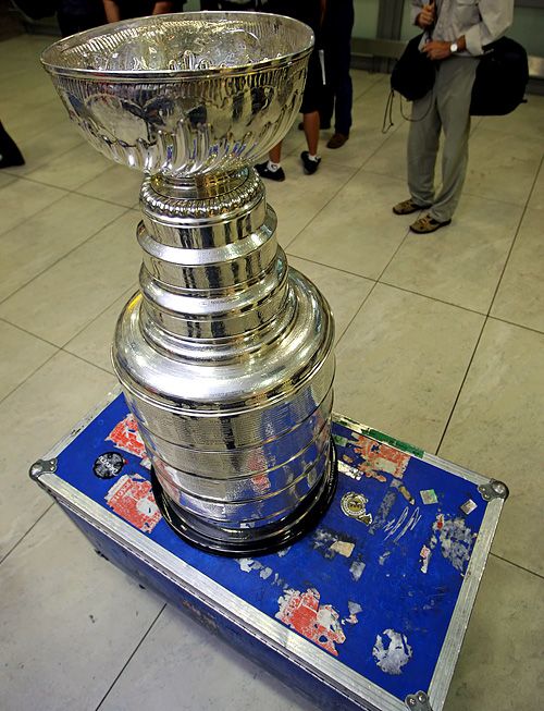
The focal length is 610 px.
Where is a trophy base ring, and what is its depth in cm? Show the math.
Pixel: (264, 535)
Opposite edges: (175, 530), (325, 511)
Span in pixels = √((325 − 175)² + (530 − 511)²) = 151 px
Real span ≈ 34.4 cm
Depth = focal length × real span / span in pixels = 610 × 34.4 / 151 = 139.0 cm
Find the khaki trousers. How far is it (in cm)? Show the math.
Pixel: (428, 137)
Opposite edges: (432, 216), (454, 57)
Span in pixels = √((454 − 432)² + (216 − 57)²) = 161 px
Real span ≈ 71.1 cm
Depth = focal length × real span / span in pixels = 610 × 71.1 / 161 = 269.4 cm
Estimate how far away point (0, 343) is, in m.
2.620
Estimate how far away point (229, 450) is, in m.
1.137
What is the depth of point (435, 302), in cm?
264.5
